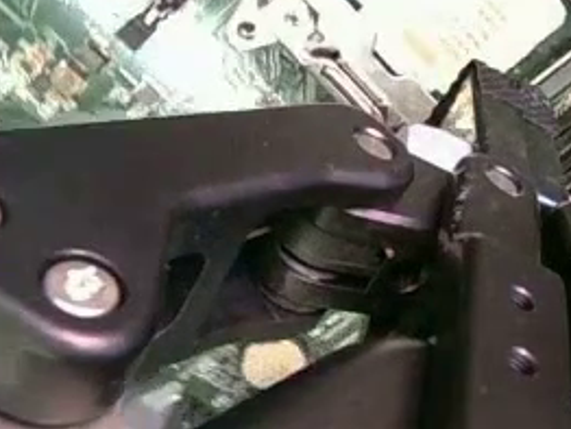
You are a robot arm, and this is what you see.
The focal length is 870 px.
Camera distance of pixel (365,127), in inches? About 4.6 in.
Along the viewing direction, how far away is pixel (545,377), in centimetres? Maybe 8.3 cm.
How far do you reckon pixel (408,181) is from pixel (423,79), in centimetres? About 11.3 cm.
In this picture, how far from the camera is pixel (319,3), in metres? 0.217 m from the camera.
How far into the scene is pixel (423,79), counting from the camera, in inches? Around 8.7 in.
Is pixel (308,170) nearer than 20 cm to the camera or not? Yep.
